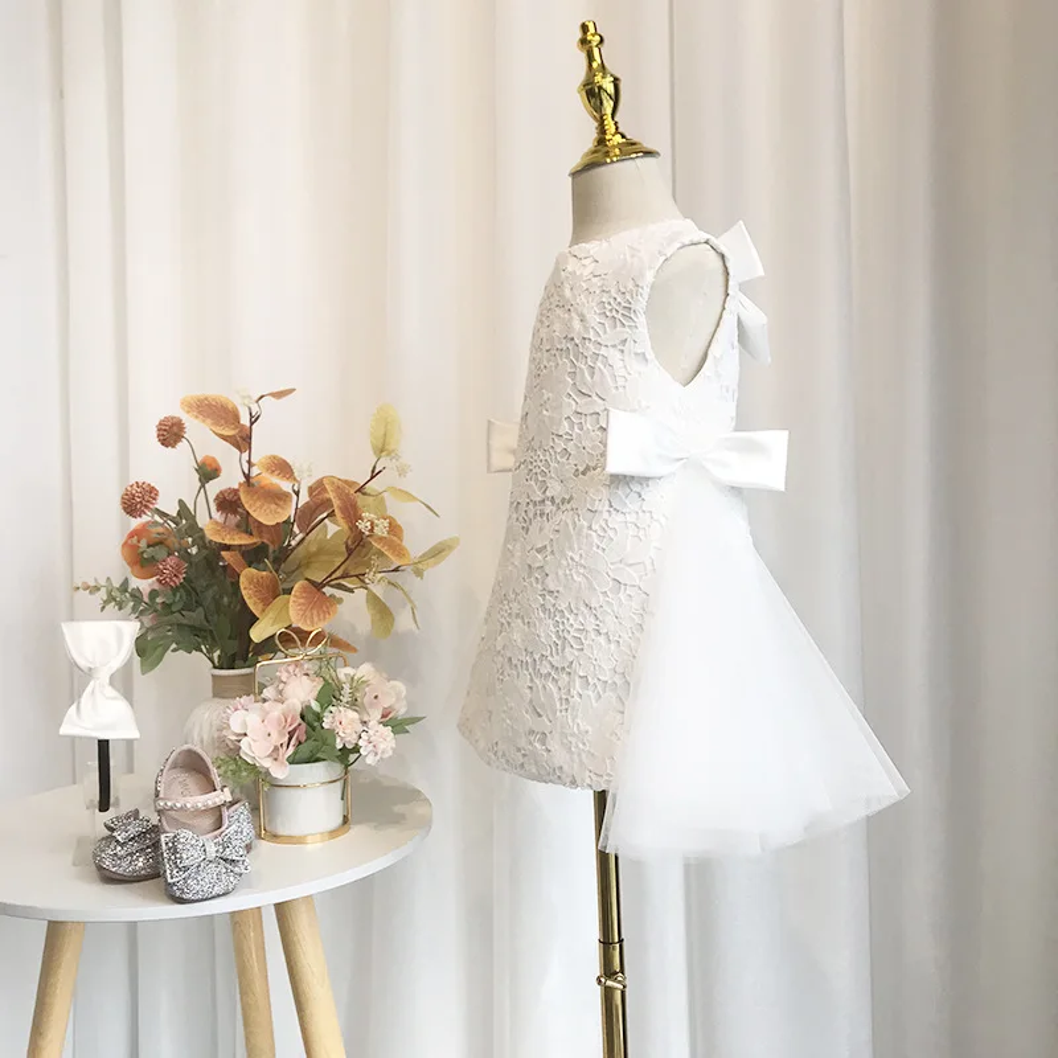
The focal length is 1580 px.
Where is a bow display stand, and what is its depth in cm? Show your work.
Position in the image: (99, 716)
Endpoints: (86, 864), (102, 620)
Apparent size = sqrt((102 - 86)**2 + (864 - 620)**2) = 245 px
Physical size ~ 20.5 cm
Depth = focal length * physical size / apparent size = 1580 * 20.5 / 245 = 132.2 cm
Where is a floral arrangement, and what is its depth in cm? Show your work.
Position in the image: (261, 542)
Endpoints: (78, 587), (433, 508)
Apparent size = sqrt((433 - 78)**2 + (587 - 508)**2) = 364 px
Physical size ~ 33.5 cm
Depth = focal length * physical size / apparent size = 1580 * 33.5 / 364 = 145.4 cm
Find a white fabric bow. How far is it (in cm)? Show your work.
Position in the image: (713, 454)
Endpoints: (606, 441), (784, 463)
Apparent size = sqrt((784 - 606)**2 + (463 - 441)**2) = 179 px
Physical size ~ 13.1 cm
Depth = focal length * physical size / apparent size = 1580 * 13.1 / 179 = 115.6 cm
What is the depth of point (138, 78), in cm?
168.8
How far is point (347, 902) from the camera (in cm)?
166.3
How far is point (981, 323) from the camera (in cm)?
145.8
